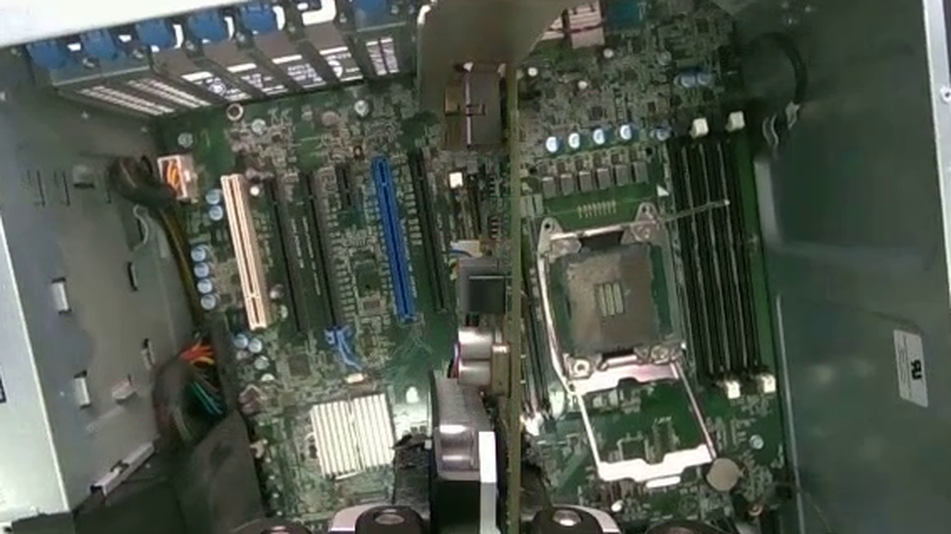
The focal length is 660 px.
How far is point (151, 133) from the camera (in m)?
0.36
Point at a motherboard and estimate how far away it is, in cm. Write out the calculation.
Pixel: (340, 231)
Endpoints: (225, 323), (758, 241)
Size in the image = sqrt((758 - 225)**2 + (323 - 241)**2) = 539 px
True size ~ 30.7 cm
Depth = focal length * true size / size in the image = 660 * 30.7 / 539 = 37.6 cm
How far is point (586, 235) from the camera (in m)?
0.37
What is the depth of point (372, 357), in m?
0.38
